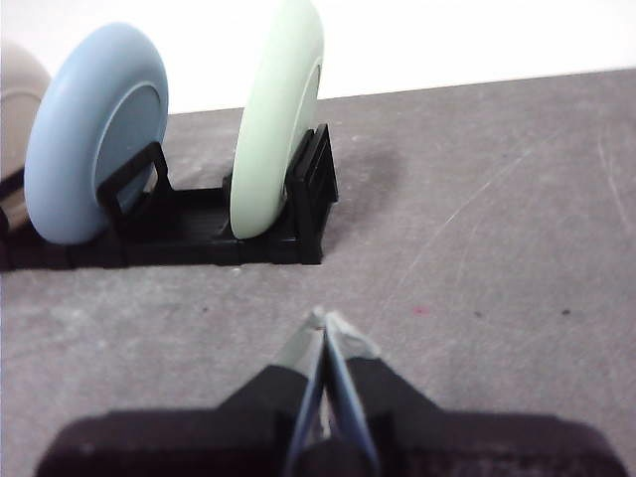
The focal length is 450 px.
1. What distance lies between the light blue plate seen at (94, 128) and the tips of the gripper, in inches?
11.1 inches
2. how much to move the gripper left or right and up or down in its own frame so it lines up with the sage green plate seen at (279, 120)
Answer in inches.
left 1.2 inches, up 1.5 inches
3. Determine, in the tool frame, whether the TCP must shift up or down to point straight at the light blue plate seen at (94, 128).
up
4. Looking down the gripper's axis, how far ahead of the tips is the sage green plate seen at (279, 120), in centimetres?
18.2 centimetres
